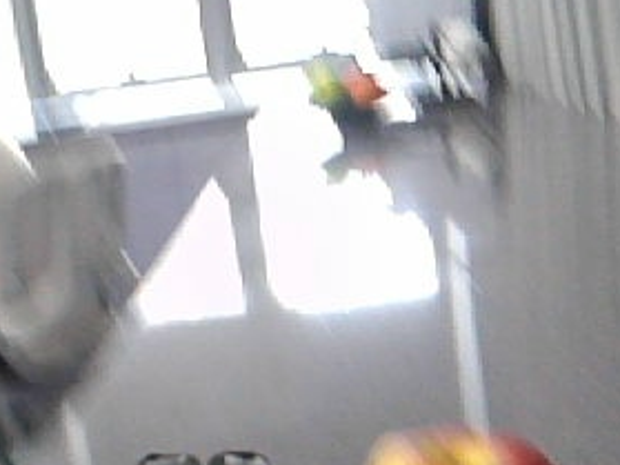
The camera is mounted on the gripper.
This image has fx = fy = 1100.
Measured in 3D, the distance from the surface at (x=530, y=290) to the surface at (x=581, y=312) is 3.3 inches.
Measured in 3D, the distance from the surface at (x=392, y=388) to the surface at (x=194, y=325) is 10.3 inches.
Measured in 3D, the distance from the surface at (x=212, y=370) to the surface at (x=107, y=419) is 4.1 inches.
